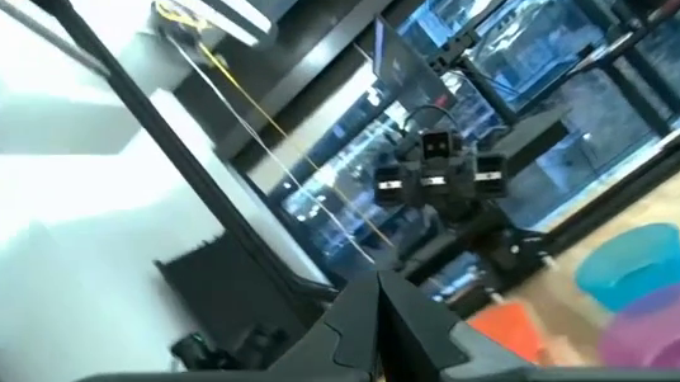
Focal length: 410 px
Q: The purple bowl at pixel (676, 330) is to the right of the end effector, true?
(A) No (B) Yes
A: B
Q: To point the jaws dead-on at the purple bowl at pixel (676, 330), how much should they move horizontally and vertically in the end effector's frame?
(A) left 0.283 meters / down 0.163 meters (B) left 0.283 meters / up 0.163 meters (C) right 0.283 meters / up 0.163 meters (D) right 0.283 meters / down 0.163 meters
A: D
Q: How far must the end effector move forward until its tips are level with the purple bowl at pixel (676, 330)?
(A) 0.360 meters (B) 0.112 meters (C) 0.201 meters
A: C
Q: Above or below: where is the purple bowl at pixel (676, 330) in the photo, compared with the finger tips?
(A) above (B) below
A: B
